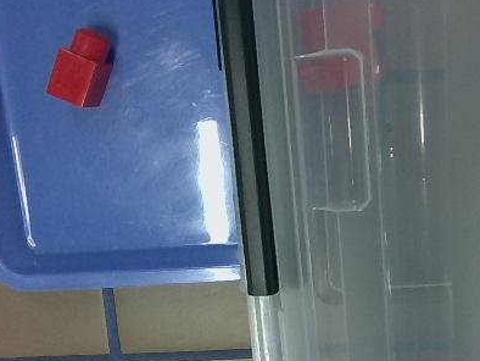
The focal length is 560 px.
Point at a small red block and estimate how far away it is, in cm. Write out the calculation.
Position in the image: (81, 67)
Edges: (70, 102), (94, 31)
Size in the image = √((94 − 70)² + (102 − 31)²) = 75 px
Actual size ≈ 6.0 cm
Distance = focal length × actual size / size in the image = 560 × 6.0 / 75 = 44.8 cm
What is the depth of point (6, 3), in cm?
45.2
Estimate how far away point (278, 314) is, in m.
0.313
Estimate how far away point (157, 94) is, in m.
0.465
